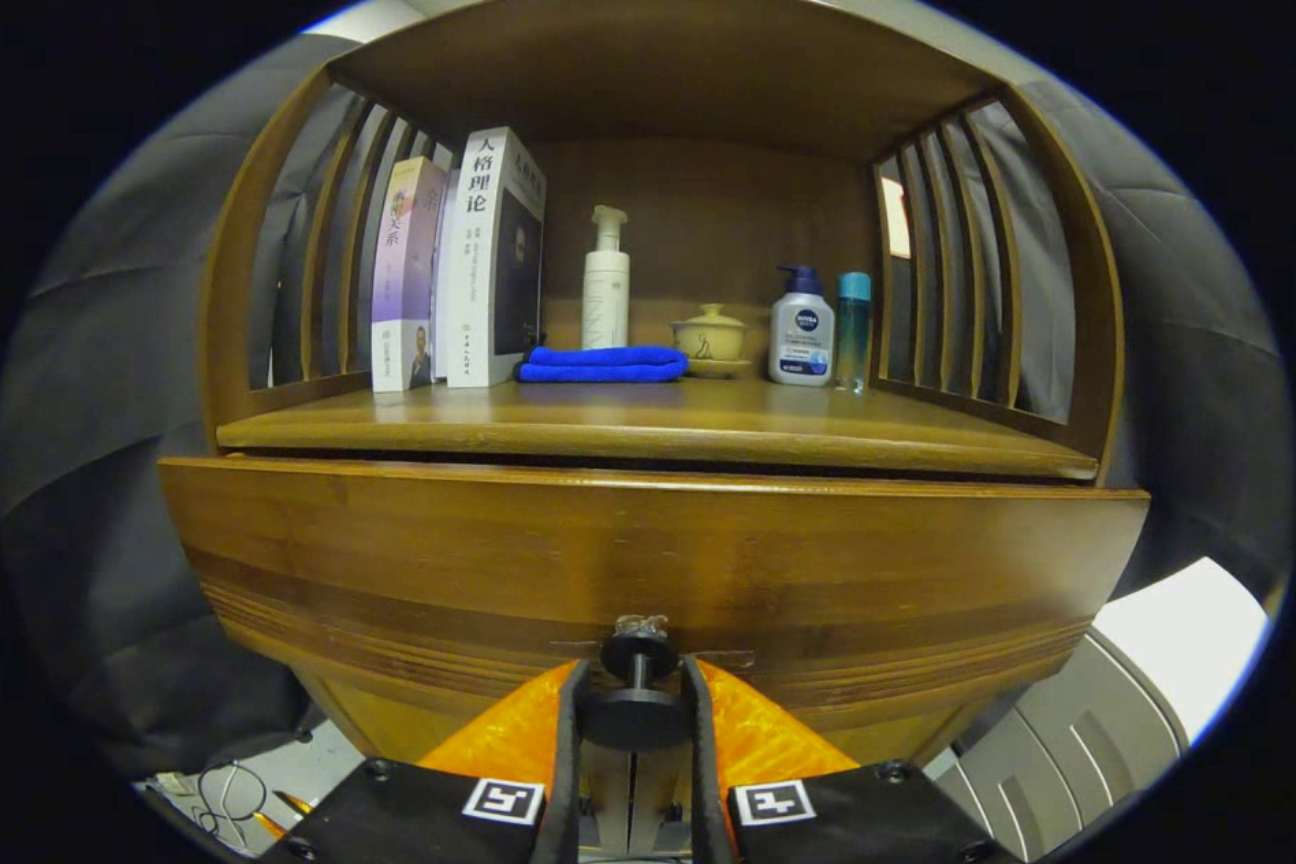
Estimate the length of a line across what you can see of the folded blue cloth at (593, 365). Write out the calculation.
Real size ≈ 13.3 cm
Endpoints: (522, 365), (688, 365)
Size in pixels = 688 − 522 = 166 px
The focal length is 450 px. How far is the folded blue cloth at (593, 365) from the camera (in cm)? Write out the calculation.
Distance from the camera = focal length × real size / size in pixels = 450 × 13.3 / 166 = 36.1 cm
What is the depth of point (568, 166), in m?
0.395
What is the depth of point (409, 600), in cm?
16.5
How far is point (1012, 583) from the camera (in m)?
0.156
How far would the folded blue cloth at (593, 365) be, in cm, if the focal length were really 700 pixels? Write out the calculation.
Distance from the camera = focal length × real size / size in pixels = 700 × 13.3 / 166 = 56.1 cm
